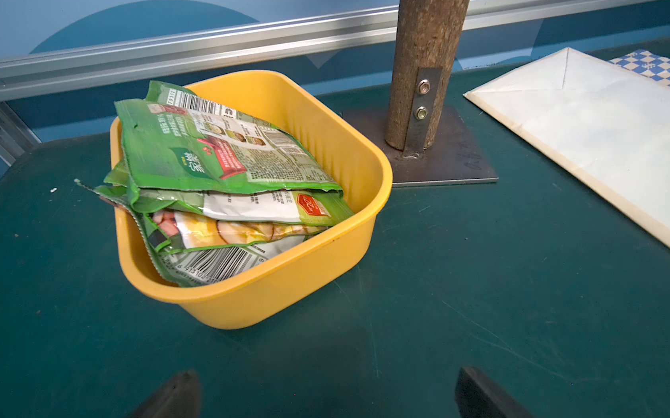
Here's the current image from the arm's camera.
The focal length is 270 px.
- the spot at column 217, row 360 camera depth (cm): 15.6
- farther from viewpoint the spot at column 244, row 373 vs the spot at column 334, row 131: spot at column 334, row 131
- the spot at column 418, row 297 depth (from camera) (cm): 17.8
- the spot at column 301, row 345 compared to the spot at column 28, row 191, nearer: spot at column 301, row 345
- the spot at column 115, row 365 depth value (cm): 15.5
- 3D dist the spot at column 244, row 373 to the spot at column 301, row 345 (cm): 3.5
